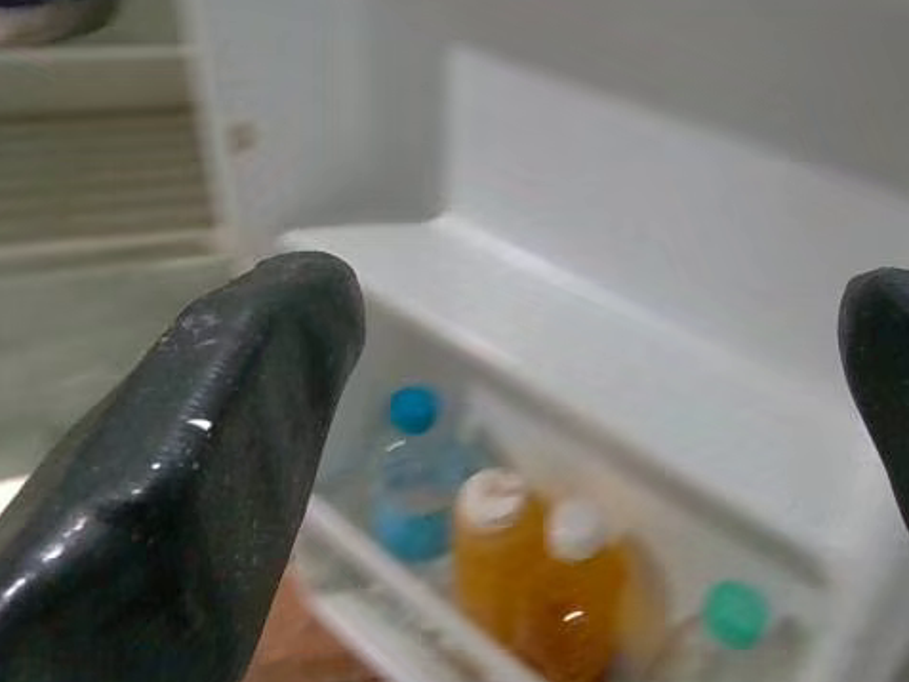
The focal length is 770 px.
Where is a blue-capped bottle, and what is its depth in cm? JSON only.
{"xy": [414, 461], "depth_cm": 48.0}
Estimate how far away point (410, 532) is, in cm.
49.4
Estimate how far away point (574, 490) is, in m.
0.439
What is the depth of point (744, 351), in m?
0.333
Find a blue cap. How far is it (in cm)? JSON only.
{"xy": [414, 404], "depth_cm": 46.2}
